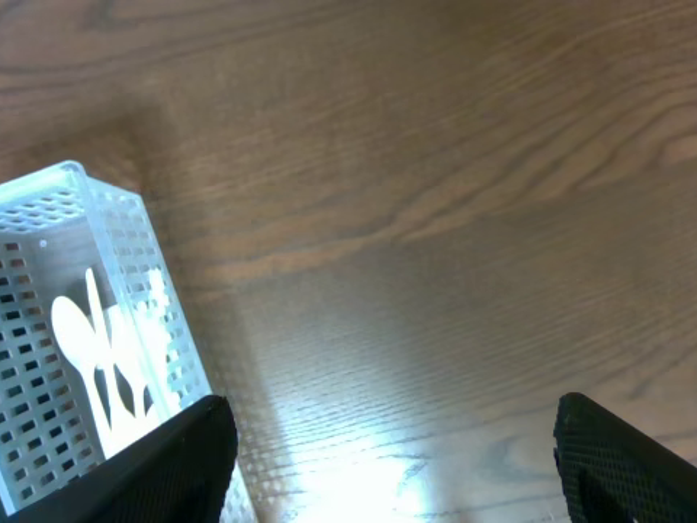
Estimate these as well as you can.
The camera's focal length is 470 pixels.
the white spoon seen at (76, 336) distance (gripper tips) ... 37.3 cm
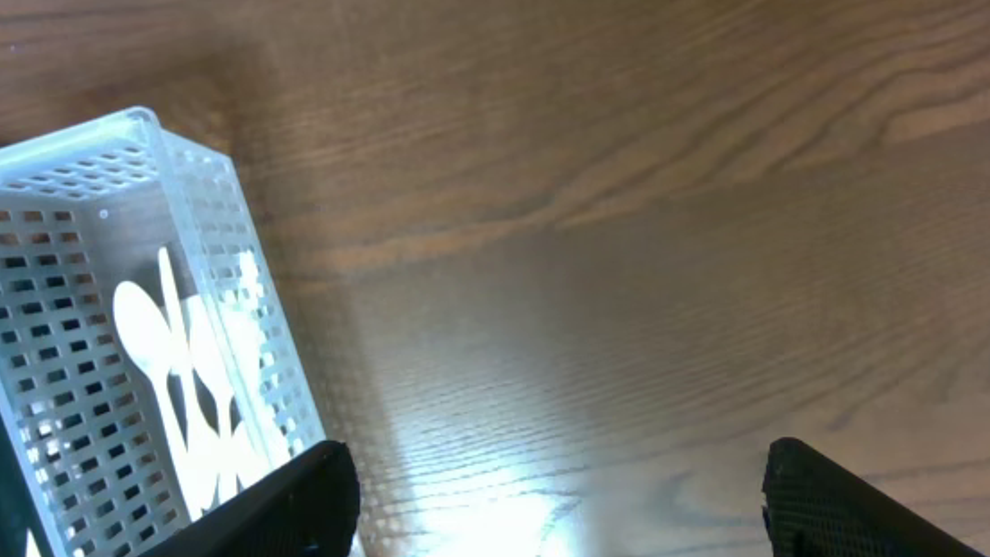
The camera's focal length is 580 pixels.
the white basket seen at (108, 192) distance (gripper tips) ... 39.8 cm
